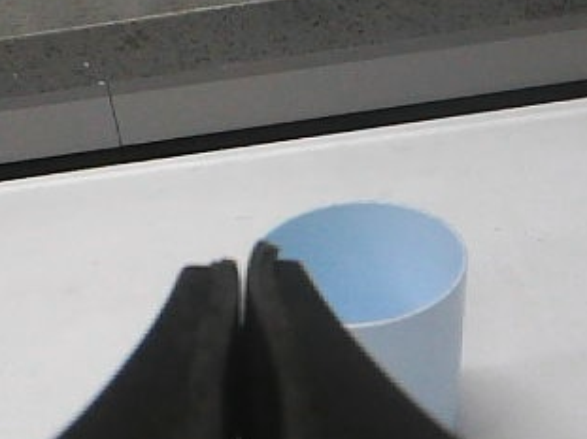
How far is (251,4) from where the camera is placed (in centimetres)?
53.6

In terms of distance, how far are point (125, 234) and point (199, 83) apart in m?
0.113

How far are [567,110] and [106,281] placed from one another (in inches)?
11.69

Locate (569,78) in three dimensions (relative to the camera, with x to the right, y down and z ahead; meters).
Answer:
(0.171, -0.088, 0.582)

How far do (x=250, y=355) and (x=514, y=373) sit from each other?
0.295 meters

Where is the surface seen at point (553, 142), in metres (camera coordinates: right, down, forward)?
(0.149, -0.045, 0.540)

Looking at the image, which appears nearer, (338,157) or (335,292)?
(335,292)

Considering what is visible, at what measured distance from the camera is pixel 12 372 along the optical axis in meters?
0.421

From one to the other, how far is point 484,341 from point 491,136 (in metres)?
0.183

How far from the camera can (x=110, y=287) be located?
0.467 m

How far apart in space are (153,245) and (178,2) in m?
0.157

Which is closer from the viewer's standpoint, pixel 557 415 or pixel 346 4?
pixel 557 415

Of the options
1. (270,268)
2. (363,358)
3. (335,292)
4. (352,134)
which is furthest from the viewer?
(352,134)

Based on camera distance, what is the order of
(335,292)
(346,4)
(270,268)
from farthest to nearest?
(346,4)
(335,292)
(270,268)

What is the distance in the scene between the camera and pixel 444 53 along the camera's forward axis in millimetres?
565

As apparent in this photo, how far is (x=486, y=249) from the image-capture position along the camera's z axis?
0.460 metres

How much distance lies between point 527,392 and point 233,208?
0.201 m

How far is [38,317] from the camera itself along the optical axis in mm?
453

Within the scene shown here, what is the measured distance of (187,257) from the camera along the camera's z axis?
48.2cm

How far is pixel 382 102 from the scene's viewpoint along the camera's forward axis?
22.92 inches

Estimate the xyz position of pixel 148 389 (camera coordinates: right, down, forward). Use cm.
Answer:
(-1.3, 1.5, 8.7)

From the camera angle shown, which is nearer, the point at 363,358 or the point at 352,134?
the point at 363,358

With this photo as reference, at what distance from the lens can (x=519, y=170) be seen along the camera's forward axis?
518mm
